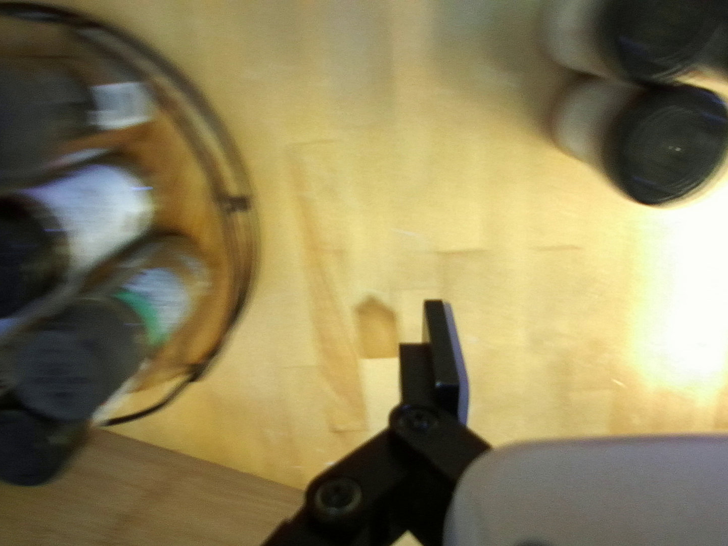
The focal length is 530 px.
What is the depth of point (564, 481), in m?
0.075
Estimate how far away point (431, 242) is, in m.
0.326
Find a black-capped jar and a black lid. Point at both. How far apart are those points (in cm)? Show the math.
Black-capped jar: at (35, 235), depth ≈ 19.8 cm
Black lid: at (672, 131), depth ≈ 19.0 cm
Difference across the image ≈ 23.6 cm
Depth difference = 19.8 − 19.0 = 0.8 cm
Total distance = √(difference across the image² + depth difference²) = √(23.6² + 0.8²) = 23.6 cm
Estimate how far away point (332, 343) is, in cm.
35.8
